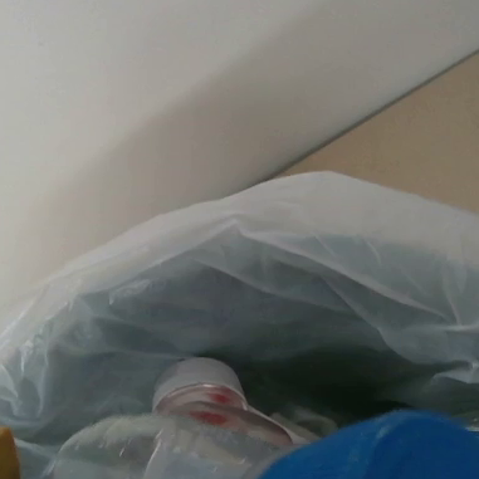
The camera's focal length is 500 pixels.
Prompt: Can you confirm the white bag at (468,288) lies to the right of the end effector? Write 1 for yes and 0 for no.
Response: 1

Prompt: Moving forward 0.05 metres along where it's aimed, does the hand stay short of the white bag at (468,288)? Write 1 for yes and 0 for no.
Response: 0

